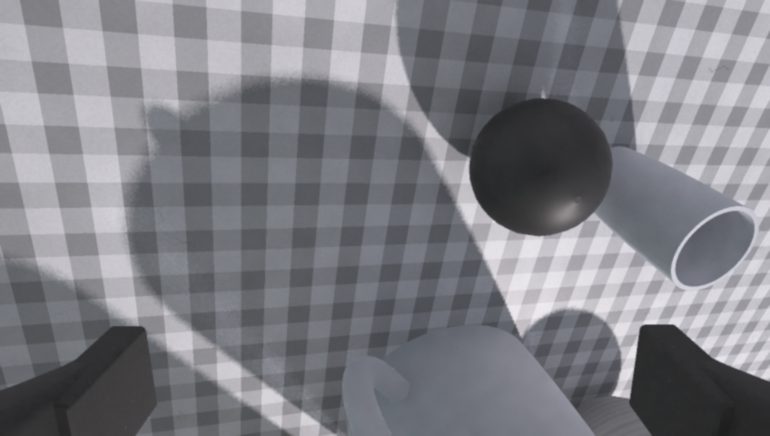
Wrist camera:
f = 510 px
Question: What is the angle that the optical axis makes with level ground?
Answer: roughly 56 degrees

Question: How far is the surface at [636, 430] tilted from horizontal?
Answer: roughly 77 degrees

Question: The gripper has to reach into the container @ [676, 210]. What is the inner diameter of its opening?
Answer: roughly 2.8 cm

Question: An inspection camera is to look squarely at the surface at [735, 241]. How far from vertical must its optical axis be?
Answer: roughly 90 degrees

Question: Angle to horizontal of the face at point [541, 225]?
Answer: roughly 36 degrees

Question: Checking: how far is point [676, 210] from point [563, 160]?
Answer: roughly 4.6 cm

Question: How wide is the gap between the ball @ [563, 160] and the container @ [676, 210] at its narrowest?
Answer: roughly 1.5 cm

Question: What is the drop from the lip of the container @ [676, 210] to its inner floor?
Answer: roughly 4.6 cm

